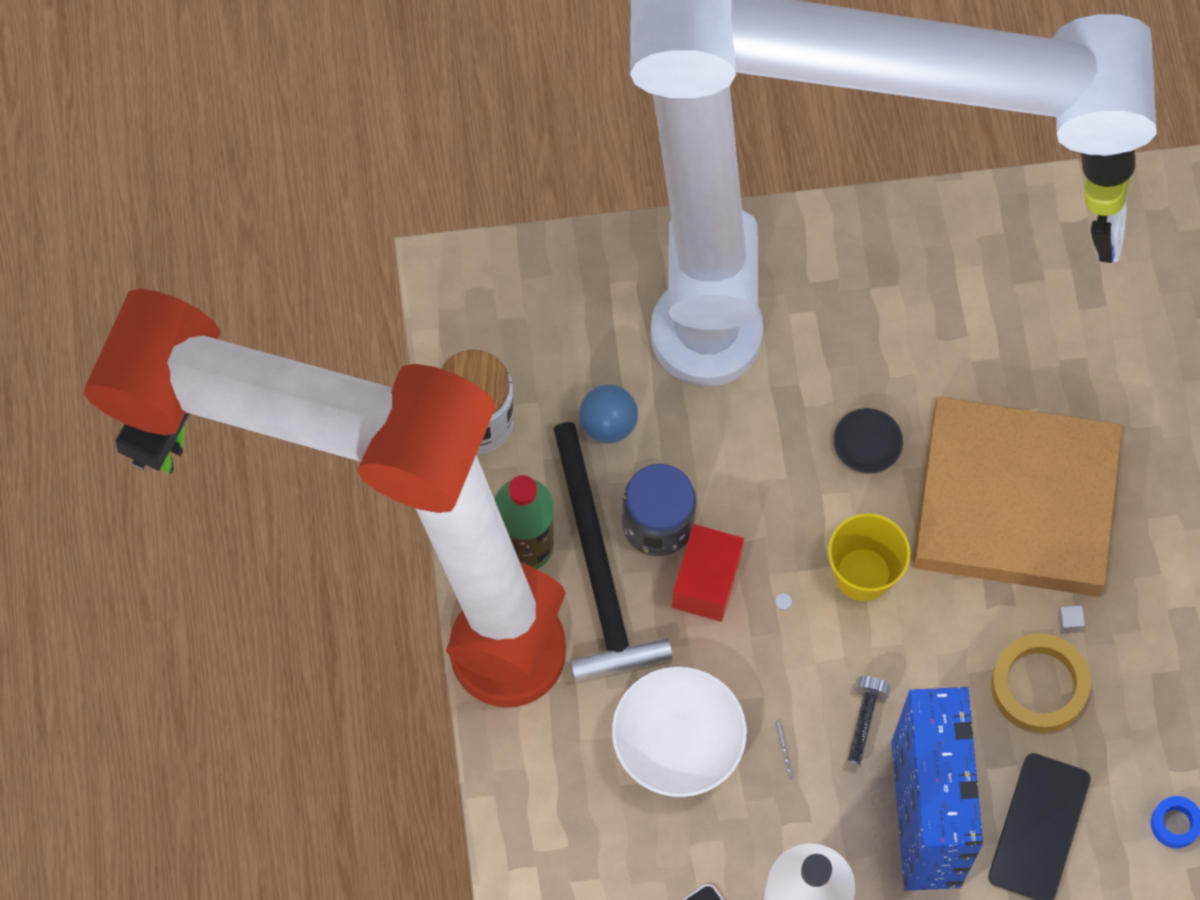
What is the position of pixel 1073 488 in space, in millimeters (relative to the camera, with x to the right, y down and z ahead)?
(527, 43, 3568)

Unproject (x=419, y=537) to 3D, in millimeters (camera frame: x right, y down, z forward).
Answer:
(-252, 122, 4469)

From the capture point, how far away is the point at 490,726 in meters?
3.505

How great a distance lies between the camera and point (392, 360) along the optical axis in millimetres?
4563

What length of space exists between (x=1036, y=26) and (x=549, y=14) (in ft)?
2.376

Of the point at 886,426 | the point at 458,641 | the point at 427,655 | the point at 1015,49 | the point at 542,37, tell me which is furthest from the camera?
the point at 542,37

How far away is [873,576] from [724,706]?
0.758 feet

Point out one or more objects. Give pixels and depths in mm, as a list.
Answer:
- jar (658,510): 3494 mm

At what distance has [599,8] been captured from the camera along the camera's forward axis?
476.6cm

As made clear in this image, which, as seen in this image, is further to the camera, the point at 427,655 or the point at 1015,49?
the point at 427,655

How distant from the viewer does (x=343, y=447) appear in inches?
117.20

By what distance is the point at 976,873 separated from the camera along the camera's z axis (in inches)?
135.90

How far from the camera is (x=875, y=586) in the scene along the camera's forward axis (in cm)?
356.2

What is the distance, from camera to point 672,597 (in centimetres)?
352.0

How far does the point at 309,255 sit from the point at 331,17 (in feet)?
1.270

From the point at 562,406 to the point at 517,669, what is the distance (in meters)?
0.382

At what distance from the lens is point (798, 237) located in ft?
12.190

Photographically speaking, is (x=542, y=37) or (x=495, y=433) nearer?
(x=495, y=433)
